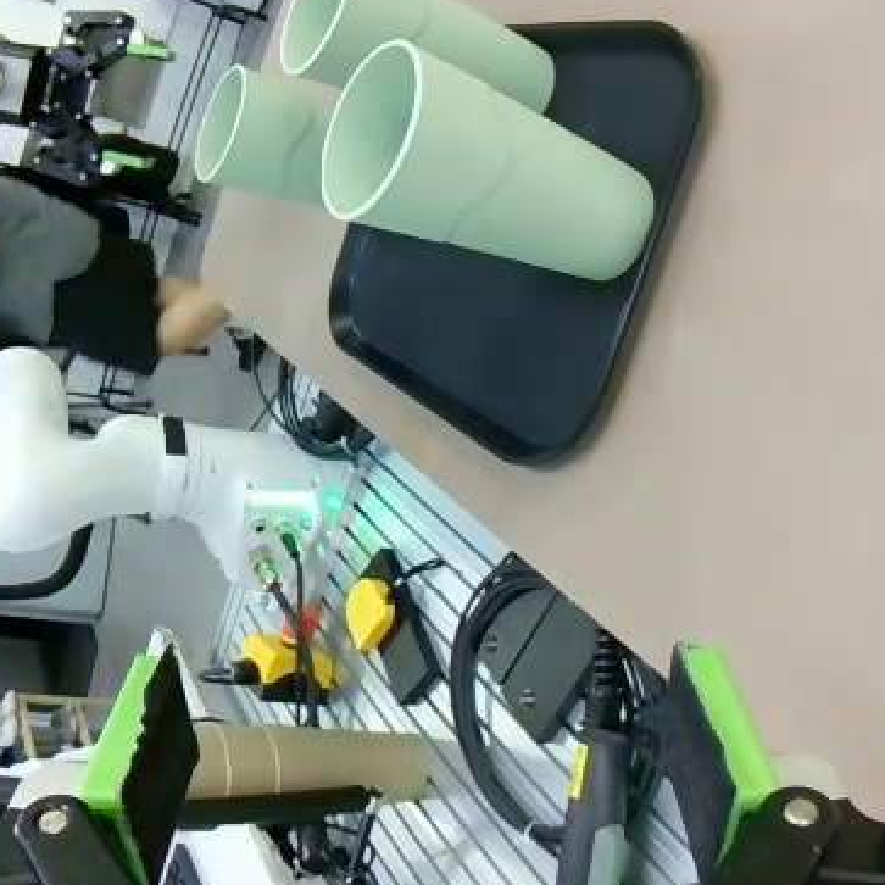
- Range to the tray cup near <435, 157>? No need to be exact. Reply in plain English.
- The distance between the lens and the tray cup near <435, 157> is 35 centimeters.
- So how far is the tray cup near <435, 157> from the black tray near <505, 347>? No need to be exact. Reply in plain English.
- The Euclidean distance from the tray cup near <435, 157> to the black tray near <505, 347> measures 19 centimeters.
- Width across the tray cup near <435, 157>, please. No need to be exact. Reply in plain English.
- The width of the tray cup near <435, 157> is 7 centimeters.
